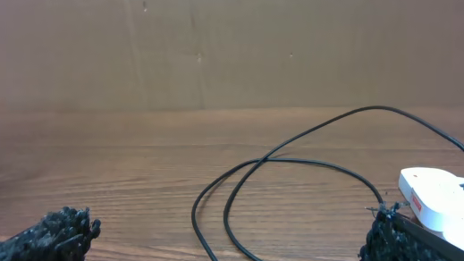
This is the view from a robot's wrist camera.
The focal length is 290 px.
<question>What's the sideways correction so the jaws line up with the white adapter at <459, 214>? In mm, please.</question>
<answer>Right by 208 millimeters</answer>
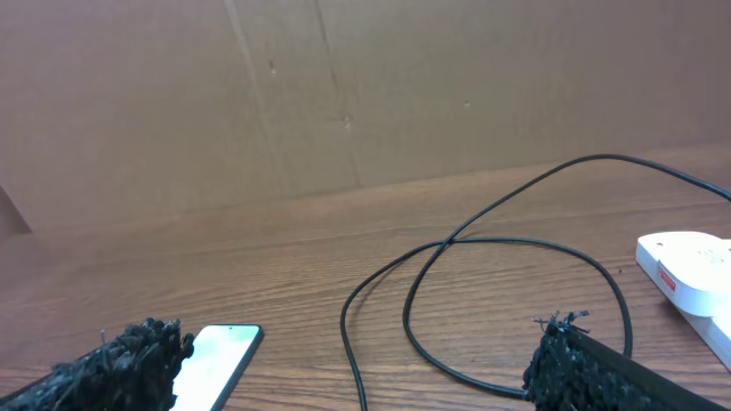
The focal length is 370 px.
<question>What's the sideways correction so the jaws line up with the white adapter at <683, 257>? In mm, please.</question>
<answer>Right by 235 millimeters</answer>
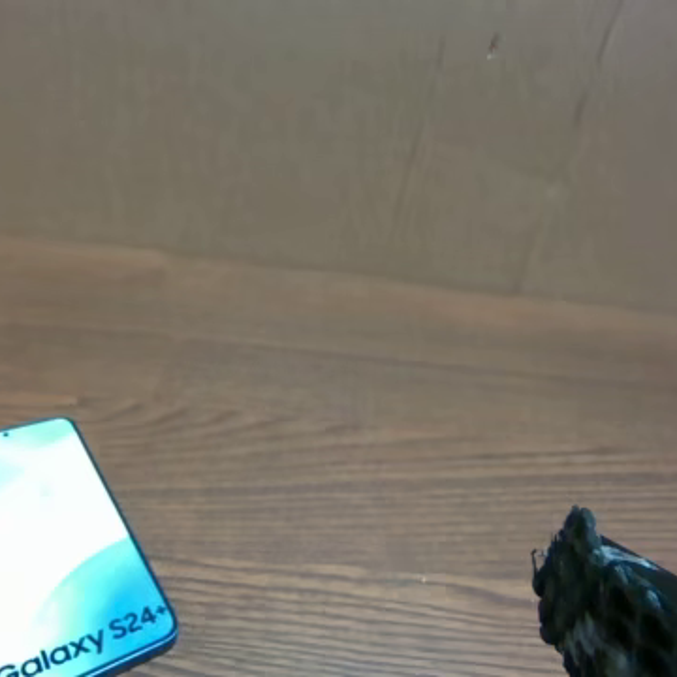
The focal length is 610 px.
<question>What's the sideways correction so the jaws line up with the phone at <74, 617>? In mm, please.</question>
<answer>Left by 79 millimeters</answer>
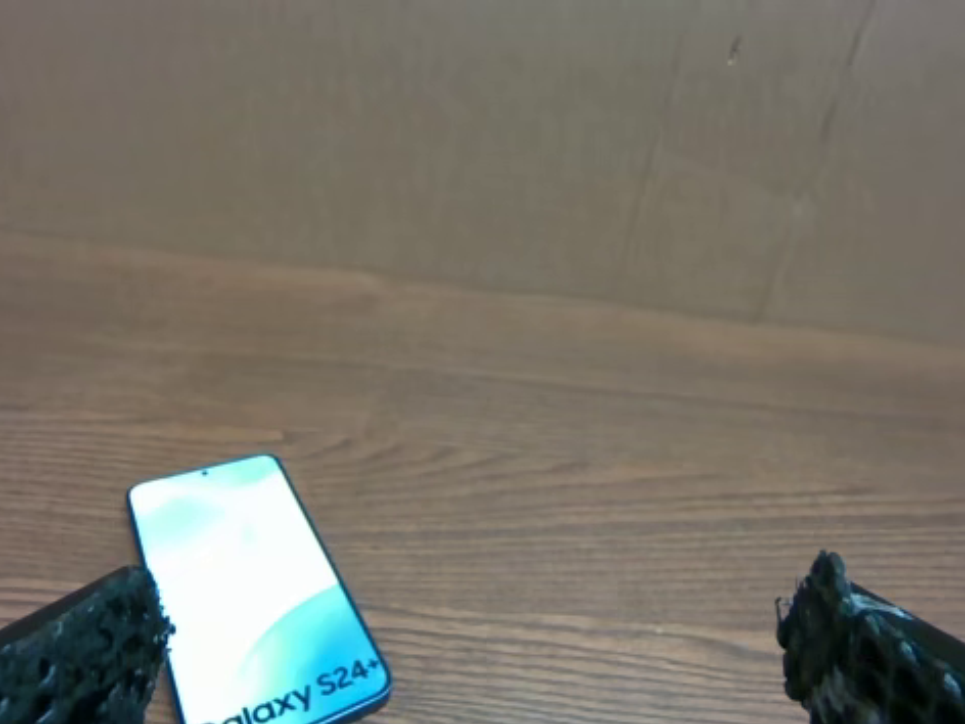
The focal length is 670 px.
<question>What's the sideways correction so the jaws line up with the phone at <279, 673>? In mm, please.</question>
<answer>Left by 79 millimeters</answer>
